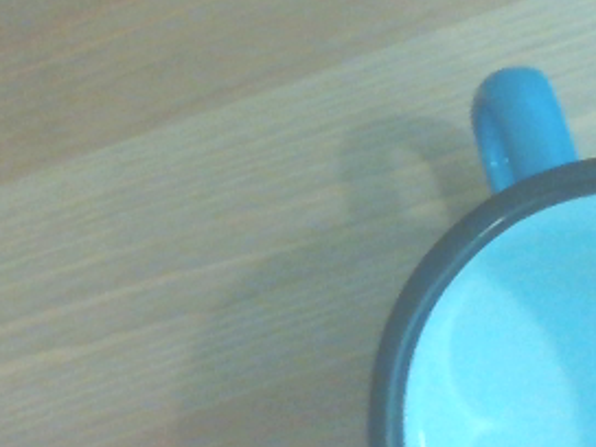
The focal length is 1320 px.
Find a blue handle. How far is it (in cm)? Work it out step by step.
Position in the image: (516, 117)
Edges: (475, 139), (560, 108)
Apparent span = sqrt((560 - 475)^2 + (139 - 108)^2) = 90 px
Physical span ≈ 1.9 cm
Distance = focal length * physical span / apparent span = 1320 * 1.9 / 90 = 27.9 cm
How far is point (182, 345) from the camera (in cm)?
31.6
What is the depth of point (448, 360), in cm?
29.3
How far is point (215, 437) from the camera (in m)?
0.311
